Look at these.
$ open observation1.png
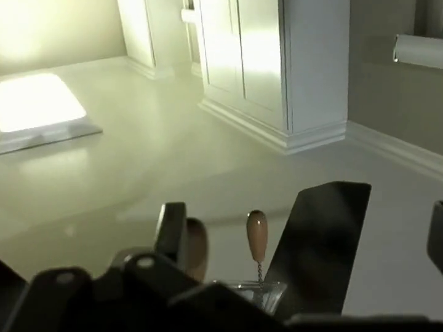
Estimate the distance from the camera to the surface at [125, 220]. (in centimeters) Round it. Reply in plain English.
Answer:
Roughly 155 cm.
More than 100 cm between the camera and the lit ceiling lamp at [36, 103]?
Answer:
Yes
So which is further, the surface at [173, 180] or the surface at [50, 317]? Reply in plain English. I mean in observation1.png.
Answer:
It's the surface at [173, 180].
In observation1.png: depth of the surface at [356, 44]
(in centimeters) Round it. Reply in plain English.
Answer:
190 cm, roughly.
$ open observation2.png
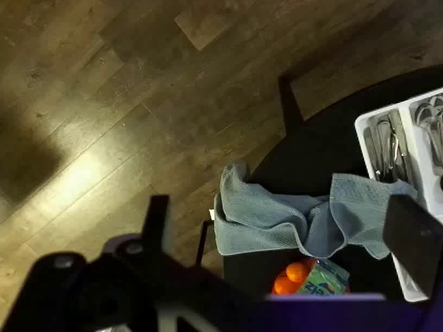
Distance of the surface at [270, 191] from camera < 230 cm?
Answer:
Yes
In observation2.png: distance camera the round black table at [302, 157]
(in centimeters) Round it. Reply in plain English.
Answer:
91 cm.
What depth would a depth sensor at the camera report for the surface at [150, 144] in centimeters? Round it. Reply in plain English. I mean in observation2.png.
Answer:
Depth: 180 cm.
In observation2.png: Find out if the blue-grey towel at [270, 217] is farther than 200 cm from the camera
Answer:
No
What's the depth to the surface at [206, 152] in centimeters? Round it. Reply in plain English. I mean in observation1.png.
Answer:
Depth: 208 cm.
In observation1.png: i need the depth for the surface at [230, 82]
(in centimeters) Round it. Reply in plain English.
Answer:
The surface at [230, 82] sits about 237 cm away.
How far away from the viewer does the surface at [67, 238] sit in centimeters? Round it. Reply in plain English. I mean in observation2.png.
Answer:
The surface at [67, 238] sits about 212 cm away.
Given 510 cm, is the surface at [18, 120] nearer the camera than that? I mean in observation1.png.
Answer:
Yes
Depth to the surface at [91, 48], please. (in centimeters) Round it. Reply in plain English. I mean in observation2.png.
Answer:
It's about 164 cm away.
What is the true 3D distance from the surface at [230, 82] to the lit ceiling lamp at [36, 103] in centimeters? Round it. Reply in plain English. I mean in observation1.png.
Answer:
About 133 cm, straight-line.
